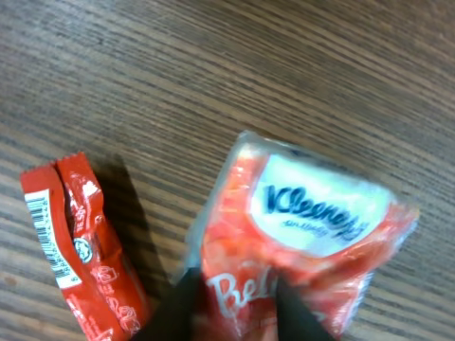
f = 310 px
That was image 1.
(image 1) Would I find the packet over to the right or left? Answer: left
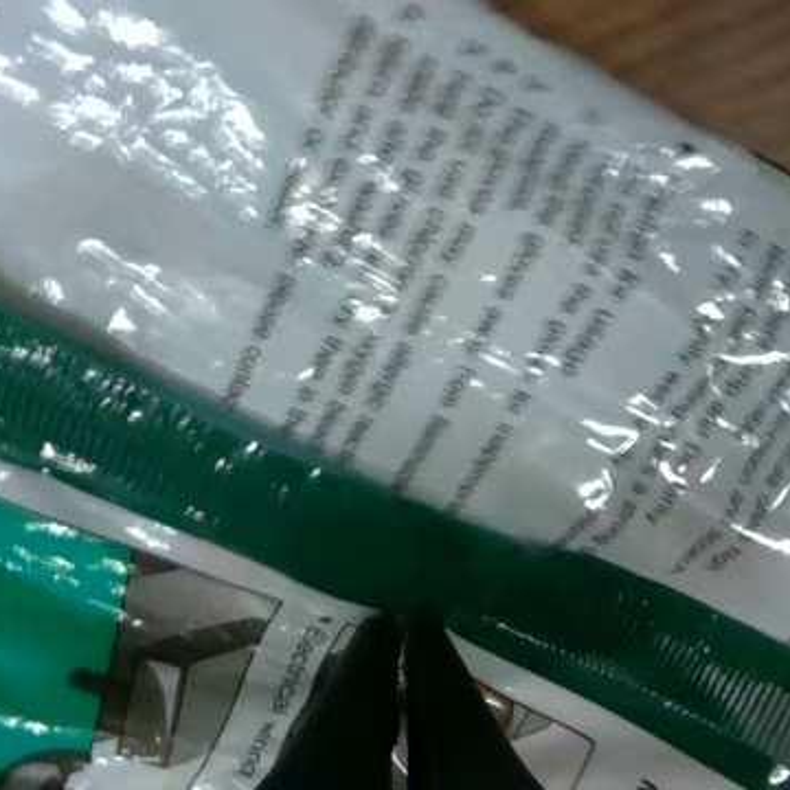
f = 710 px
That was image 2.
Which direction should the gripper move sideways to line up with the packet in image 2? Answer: right
